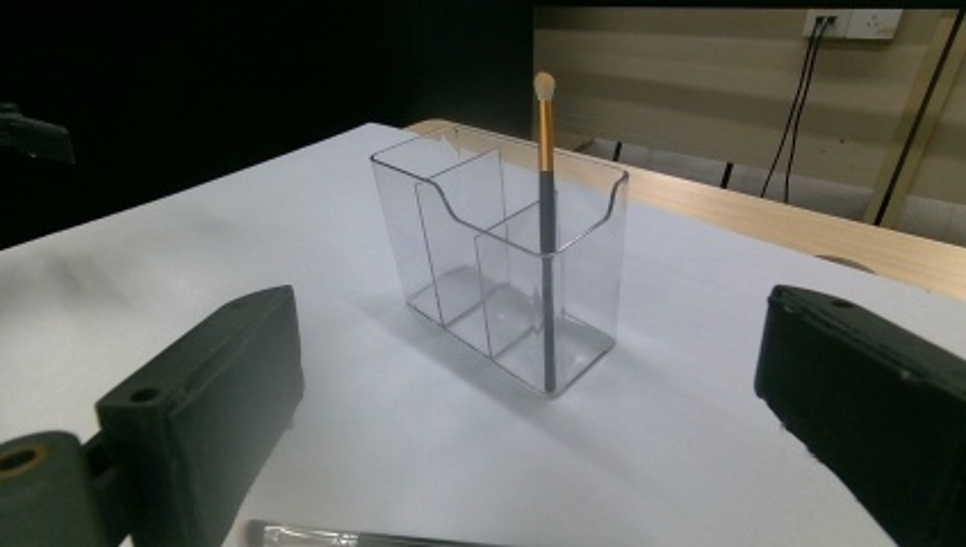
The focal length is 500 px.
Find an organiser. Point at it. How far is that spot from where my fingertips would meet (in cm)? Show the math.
Where the fingertips would meet: pixel (521, 301), depth ~ 11.2 cm
Organiser: pixel (456, 176), depth ~ 25.9 cm
Forward = object depth - fingertip depth = 25.9 - 11.2 = 14.7 cm
Right of the fingertips ~ -2.2 cm
Down from the fingertips ~ -5.6 cm
Straight-line distance = sqrt(forward**2 + right**2 + down**2) = sqrt(14.7**2 + (-2.2)**2 + (-5.6)**2) = 15.9 cm
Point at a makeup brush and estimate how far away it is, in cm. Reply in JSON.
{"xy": [545, 85], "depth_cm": 23.8}
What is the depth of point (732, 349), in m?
0.259
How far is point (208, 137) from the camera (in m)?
0.873
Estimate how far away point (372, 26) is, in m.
1.039
